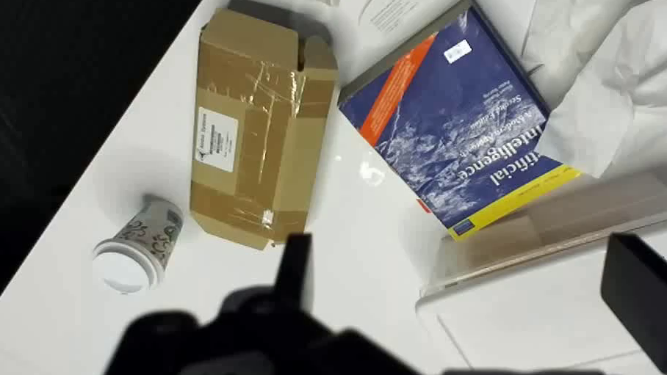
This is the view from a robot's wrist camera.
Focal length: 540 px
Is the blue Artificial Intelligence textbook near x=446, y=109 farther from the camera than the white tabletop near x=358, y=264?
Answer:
No.
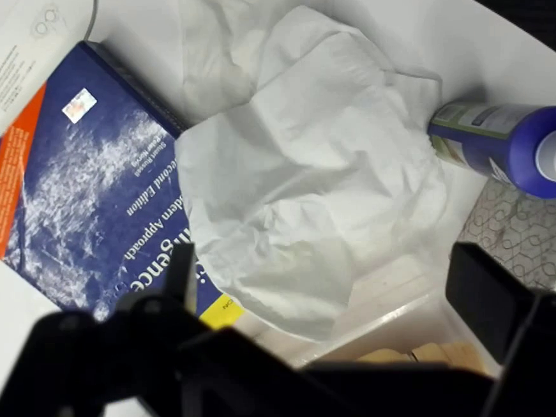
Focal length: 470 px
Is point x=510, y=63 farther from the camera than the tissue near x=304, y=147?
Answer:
Yes.
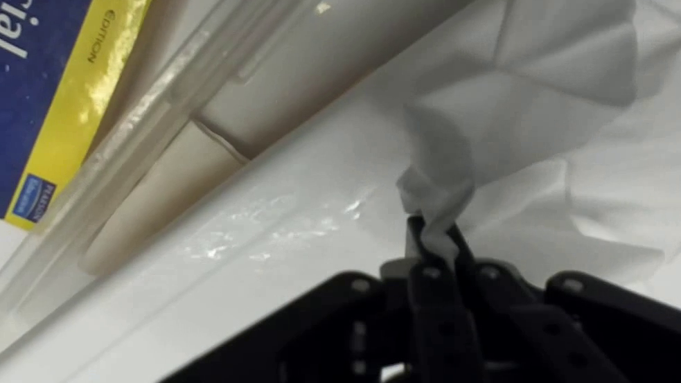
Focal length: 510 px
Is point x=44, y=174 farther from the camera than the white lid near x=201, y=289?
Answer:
Yes.
